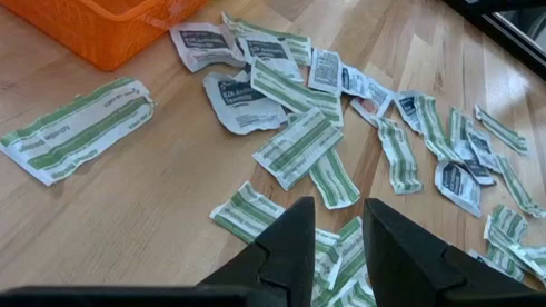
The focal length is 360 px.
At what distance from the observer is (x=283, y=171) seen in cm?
25.2

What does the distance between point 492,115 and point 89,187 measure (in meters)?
0.47

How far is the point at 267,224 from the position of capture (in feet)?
0.73

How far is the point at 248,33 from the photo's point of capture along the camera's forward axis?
1.054ft

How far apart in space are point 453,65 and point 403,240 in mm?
496

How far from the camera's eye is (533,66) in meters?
0.64

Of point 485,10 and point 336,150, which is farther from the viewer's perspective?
point 485,10

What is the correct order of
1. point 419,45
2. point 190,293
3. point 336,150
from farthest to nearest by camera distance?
point 419,45 → point 336,150 → point 190,293

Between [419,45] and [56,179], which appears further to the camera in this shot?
[419,45]

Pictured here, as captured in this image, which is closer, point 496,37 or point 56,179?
point 56,179

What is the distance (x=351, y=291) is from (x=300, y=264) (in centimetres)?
16.7

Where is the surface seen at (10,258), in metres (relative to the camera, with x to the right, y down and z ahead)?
(-0.113, 0.046, 0.165)

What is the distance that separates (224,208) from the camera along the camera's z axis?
0.22 meters

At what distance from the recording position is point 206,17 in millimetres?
313

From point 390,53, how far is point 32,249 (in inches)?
15.44

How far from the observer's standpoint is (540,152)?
45.6 centimetres

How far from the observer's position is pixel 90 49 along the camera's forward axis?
0.732 feet

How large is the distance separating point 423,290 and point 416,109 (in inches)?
13.51

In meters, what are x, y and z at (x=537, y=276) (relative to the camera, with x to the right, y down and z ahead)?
(0.233, 0.108, 0.293)

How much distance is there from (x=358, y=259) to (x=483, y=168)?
0.22 meters

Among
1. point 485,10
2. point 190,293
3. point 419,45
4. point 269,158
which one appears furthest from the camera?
point 485,10

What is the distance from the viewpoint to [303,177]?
25.8 centimetres

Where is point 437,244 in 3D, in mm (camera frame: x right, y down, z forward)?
(34, 19, 71)
